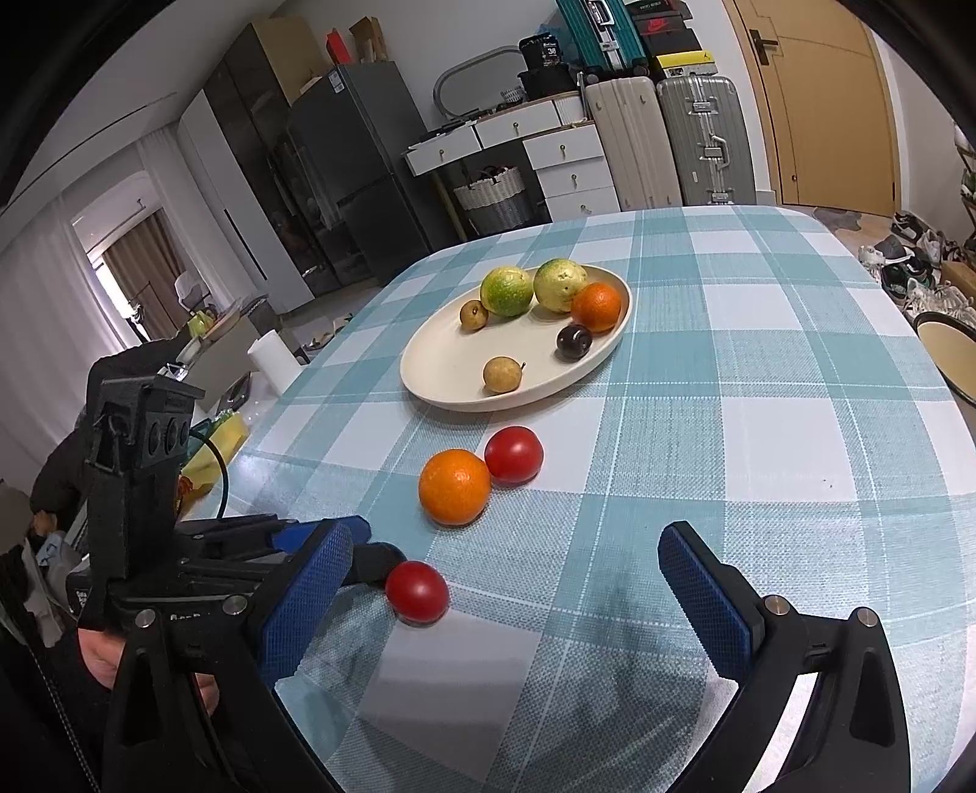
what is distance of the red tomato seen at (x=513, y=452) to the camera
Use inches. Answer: About 7.7 inches from the camera.
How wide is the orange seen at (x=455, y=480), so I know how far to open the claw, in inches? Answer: It measures about 1.5 inches.
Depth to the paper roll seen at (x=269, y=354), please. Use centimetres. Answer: I'd say 60.7 centimetres.
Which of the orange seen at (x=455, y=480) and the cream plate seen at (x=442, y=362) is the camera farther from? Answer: The cream plate, by depth.
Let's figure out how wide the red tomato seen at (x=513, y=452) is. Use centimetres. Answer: 3.1 centimetres wide.
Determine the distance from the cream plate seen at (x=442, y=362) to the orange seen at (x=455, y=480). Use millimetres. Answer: approx 169 millimetres
